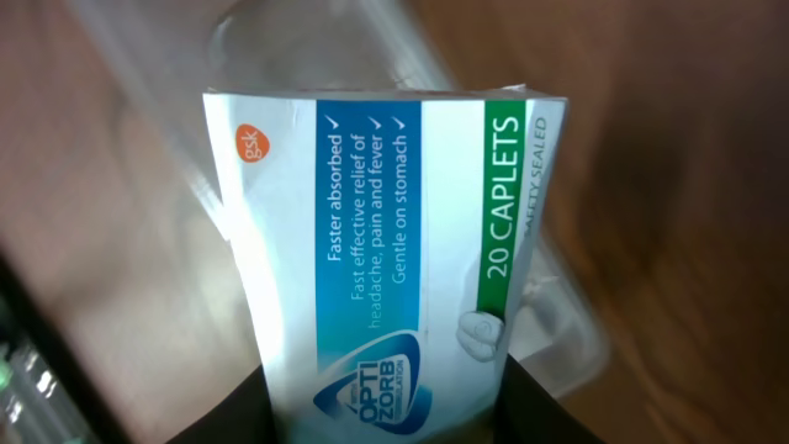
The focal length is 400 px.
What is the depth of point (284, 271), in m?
0.06
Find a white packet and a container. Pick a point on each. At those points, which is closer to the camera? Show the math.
White packet: pixel (382, 184), depth ≈ 6.1 cm
Container: pixel (181, 47), depth ≈ 29.6 cm
Compare the depths: 6.1 < 29.6
Answer: white packet
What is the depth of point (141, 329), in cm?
33.0
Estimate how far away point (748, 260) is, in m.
0.27
